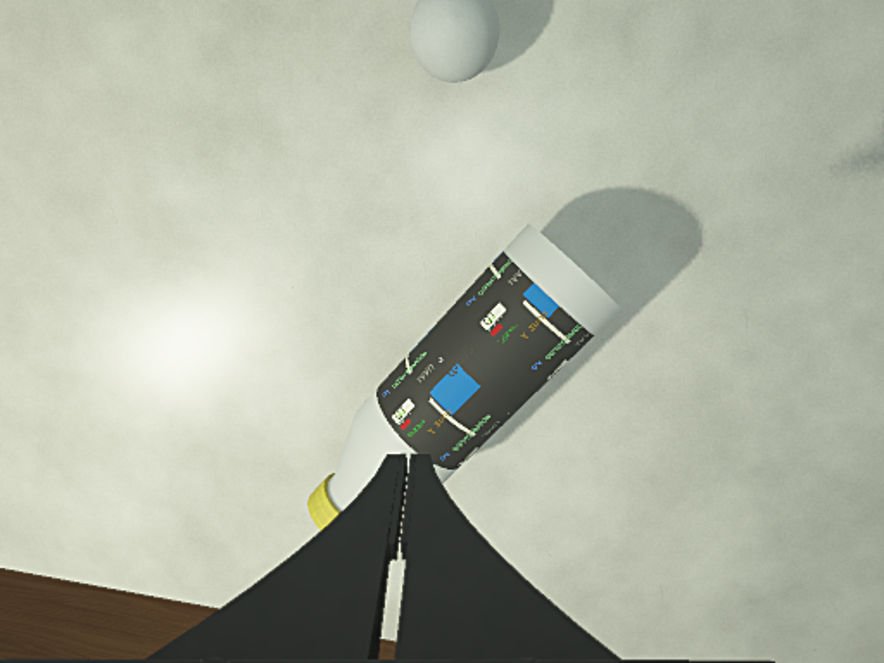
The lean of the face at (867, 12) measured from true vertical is 90 deg.
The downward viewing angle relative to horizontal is 75 deg.
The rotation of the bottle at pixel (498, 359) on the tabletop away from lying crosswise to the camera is 49 deg.
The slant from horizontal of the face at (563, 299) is 1 deg.
